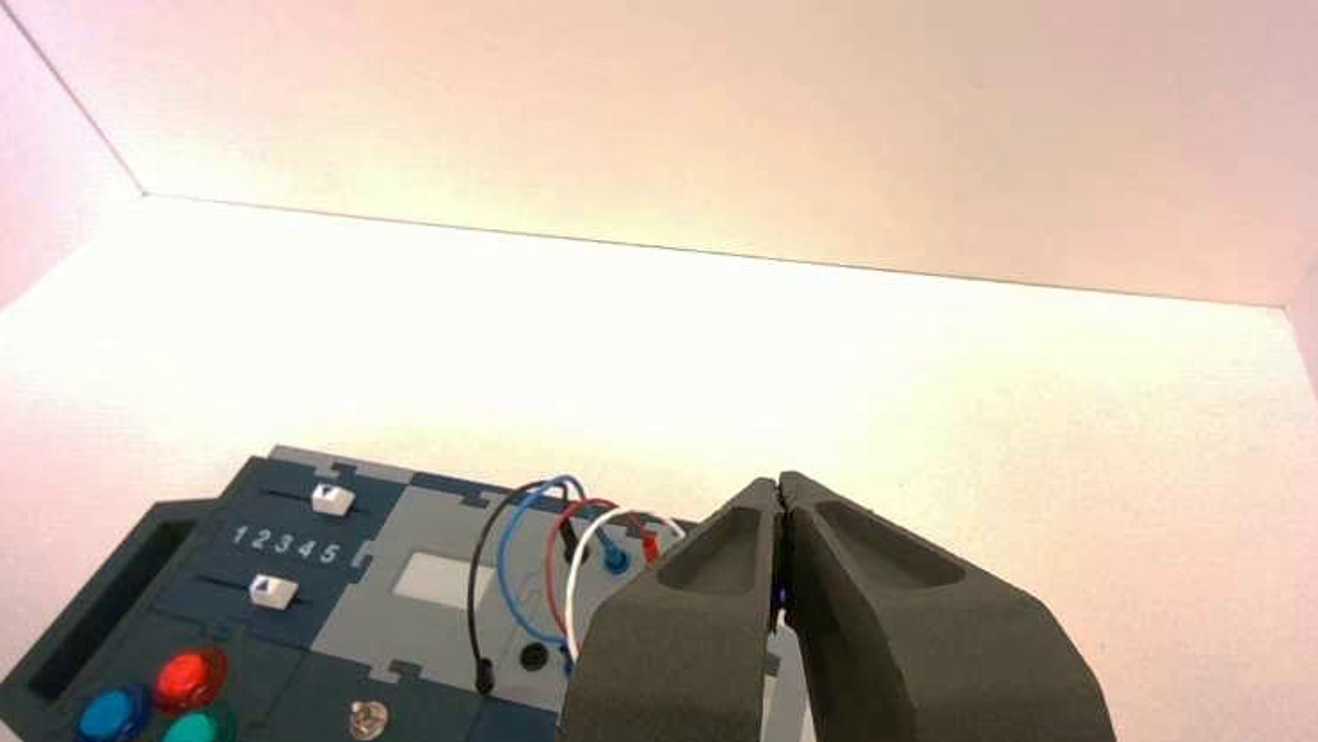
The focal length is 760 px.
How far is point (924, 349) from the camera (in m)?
0.567
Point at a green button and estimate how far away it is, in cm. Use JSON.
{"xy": [192, 739], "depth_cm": 34.5}
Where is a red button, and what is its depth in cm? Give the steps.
Position in the image: (192, 673)
Endpoints: (190, 650), (190, 709)
Size in the image = 709 − 650 = 59 px
True size ≈ 2.7 cm
Distance from the camera = focal length × true size / size in the image = 760 × 2.7 / 59 = 34.8 cm
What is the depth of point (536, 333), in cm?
59.7
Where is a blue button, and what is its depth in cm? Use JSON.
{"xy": [114, 717], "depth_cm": 35.5}
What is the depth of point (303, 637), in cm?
38.2
